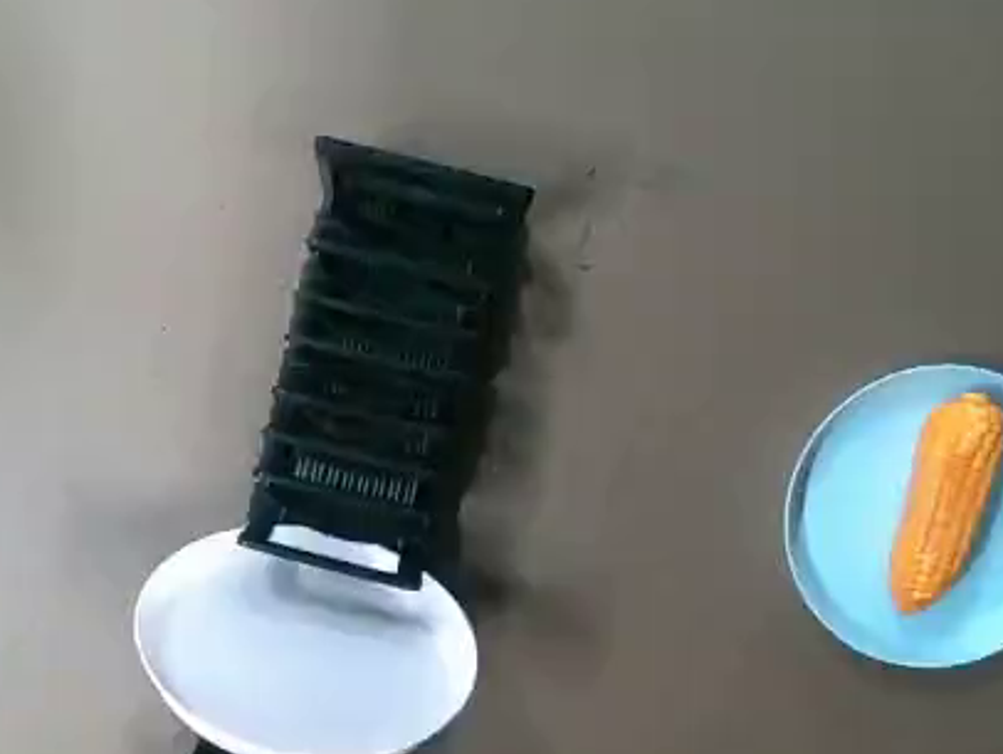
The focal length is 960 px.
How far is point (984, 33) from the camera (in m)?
0.558
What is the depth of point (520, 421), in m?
0.592
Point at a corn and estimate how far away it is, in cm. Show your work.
Location: (942, 495)
Edges: (907, 610), (979, 395)
Size in pixels = √((979 - 907)² + (610 - 395)²) = 227 px
Actual size ≈ 13.2 cm
Depth = focal length × actual size / size in pixels = 960 × 13.2 / 227 = 55.8 cm
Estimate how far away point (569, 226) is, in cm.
57.7
